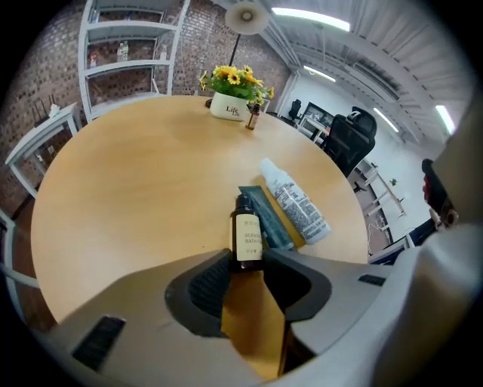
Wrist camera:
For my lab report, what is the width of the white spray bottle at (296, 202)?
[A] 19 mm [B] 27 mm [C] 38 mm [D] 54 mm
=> [C]
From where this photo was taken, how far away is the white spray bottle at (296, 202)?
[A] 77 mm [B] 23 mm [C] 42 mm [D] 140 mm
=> [D]
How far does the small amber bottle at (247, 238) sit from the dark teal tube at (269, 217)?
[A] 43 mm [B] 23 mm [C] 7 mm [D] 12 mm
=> [A]
